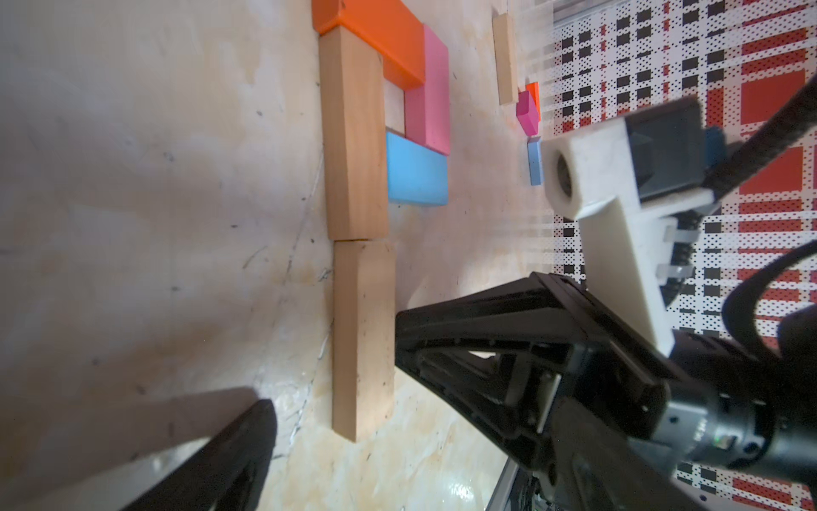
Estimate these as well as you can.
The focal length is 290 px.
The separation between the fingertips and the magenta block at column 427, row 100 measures 141 mm.
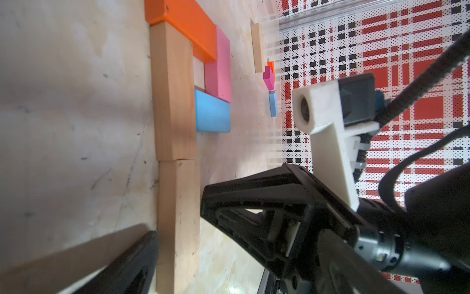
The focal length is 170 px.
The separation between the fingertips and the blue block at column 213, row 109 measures 91 mm.
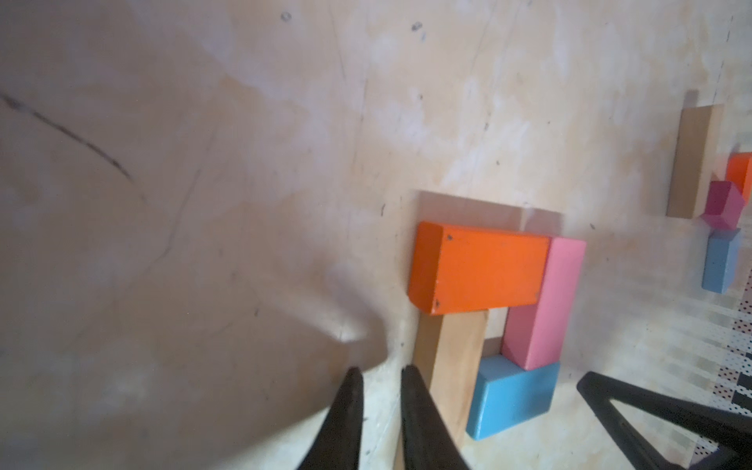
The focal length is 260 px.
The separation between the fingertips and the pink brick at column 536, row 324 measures 78 mm.
